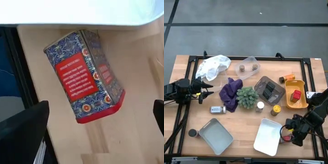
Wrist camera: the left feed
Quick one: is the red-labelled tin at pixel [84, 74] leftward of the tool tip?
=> yes
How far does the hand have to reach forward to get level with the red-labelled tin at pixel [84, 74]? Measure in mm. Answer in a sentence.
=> Ignoring sideways offset, the red-labelled tin at pixel [84, 74] is ahead of the fingertips along the tool axis by 26 mm.
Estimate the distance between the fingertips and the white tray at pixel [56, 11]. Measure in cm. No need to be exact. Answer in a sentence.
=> From the fingertips, the distance to the white tray at pixel [56, 11] comes to 15 cm.
